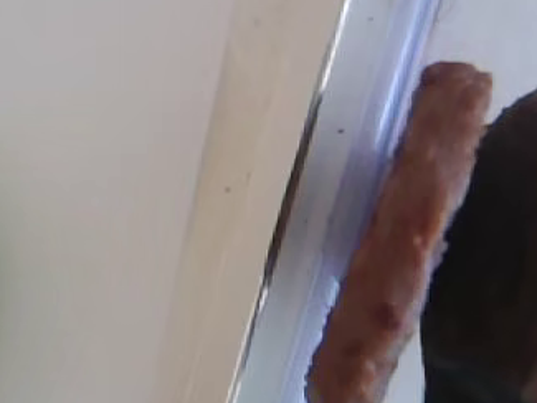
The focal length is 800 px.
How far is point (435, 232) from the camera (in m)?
0.149
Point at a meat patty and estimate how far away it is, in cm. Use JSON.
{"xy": [372, 317], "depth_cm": 15.3}
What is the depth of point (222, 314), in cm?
24.9
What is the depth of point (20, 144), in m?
0.237
